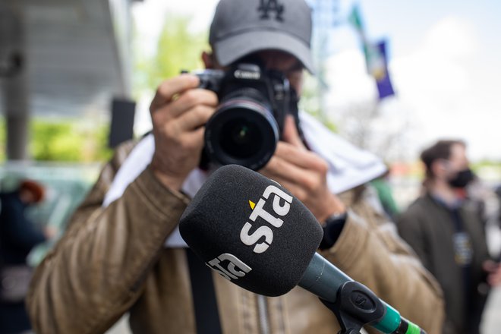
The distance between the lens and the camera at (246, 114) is 982 mm.
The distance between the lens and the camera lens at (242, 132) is 1000 mm.
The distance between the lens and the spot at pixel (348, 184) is 1123 mm.
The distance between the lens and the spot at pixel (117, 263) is 1017 mm.
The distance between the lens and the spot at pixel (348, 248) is 1010 mm.
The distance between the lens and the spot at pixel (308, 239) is 781 mm.
